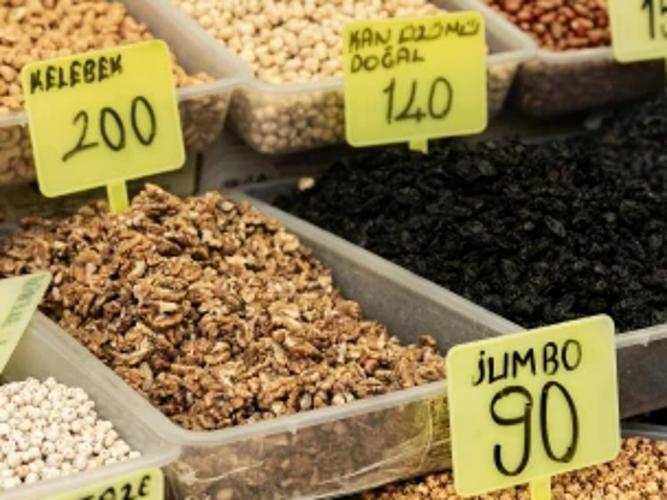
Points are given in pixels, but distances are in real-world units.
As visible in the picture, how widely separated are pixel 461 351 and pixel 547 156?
0.55 meters

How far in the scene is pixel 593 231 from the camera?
1785 millimetres

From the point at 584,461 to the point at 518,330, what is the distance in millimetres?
151

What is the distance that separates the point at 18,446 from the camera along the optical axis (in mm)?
1416

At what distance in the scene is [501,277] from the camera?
1.71 metres

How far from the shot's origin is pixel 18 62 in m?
1.79

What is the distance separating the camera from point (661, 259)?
5.71ft

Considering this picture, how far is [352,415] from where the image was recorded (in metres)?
1.47

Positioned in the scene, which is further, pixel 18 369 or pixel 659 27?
pixel 659 27

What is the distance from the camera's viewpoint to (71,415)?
1473 millimetres

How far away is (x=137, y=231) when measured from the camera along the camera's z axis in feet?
5.63

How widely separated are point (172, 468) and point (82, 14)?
726 mm

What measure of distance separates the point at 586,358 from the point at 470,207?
34 centimetres

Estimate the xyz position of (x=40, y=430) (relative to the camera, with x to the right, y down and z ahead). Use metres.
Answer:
(-0.25, 0.16, 1.44)

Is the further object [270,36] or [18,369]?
[270,36]

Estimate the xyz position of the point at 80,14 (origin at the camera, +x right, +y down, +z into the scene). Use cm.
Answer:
(-29, -27, 195)

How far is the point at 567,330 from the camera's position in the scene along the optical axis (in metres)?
1.49

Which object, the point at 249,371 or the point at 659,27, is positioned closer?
the point at 249,371

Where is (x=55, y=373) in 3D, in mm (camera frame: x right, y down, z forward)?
(-261, 117, 1584)

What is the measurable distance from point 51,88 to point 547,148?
0.62 metres

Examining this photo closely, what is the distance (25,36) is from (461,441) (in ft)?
2.38
